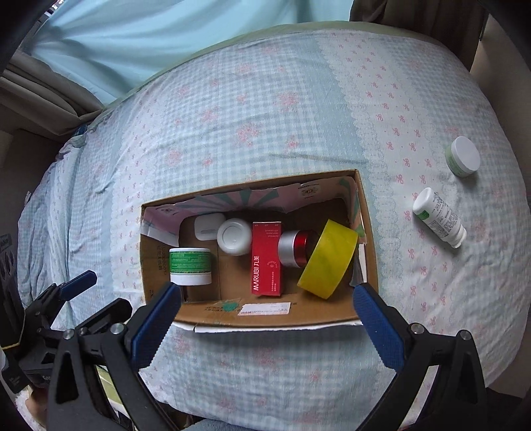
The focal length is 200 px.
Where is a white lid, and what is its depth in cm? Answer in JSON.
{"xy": [235, 234], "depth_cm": 28.7}
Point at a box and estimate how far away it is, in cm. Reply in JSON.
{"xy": [214, 306], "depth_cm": 27.9}
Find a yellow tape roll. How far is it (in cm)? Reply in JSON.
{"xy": [331, 258], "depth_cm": 20.6}
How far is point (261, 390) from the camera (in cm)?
28.0
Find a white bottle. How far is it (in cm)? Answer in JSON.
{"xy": [432, 210], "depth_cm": 22.0}
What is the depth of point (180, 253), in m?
0.279
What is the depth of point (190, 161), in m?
0.376
